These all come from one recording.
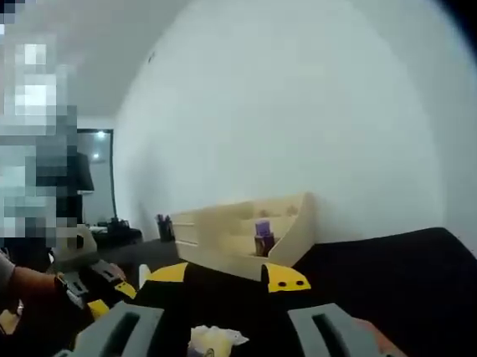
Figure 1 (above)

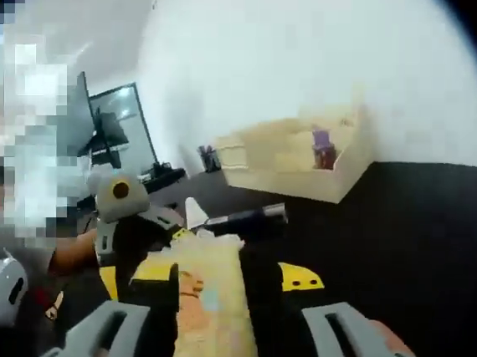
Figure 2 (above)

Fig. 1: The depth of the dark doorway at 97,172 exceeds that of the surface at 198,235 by 162 centimeters.
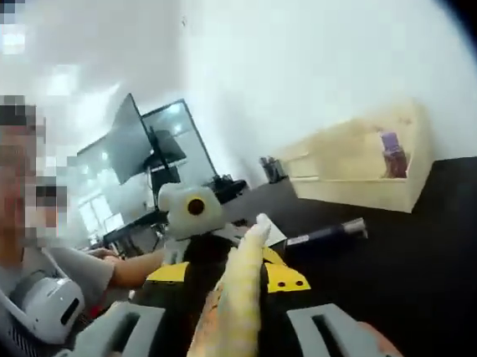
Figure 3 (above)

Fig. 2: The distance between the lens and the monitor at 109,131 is 111 centimeters.
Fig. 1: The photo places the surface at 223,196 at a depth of 66 centimeters.
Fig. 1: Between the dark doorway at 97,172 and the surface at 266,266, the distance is 289 centimeters.
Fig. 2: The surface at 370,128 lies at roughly 32 centimeters from the camera.
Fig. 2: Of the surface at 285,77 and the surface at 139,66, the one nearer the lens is the surface at 285,77.
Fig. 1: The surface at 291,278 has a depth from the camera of 8 centimeters.
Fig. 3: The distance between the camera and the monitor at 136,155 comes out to 82 centimeters.
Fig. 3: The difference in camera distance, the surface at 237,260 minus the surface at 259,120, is -81 centimeters.
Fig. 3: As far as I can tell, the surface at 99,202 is 227 centimeters from the camera.
